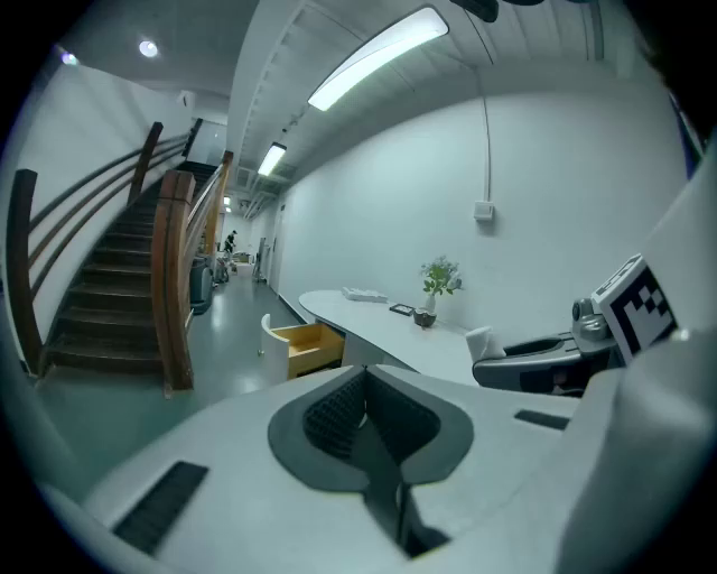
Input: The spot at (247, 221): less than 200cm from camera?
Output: no
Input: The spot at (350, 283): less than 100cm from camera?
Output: no
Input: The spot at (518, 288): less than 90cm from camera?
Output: yes
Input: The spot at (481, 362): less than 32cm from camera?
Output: yes
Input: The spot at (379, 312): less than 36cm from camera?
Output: no
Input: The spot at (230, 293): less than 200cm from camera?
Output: no
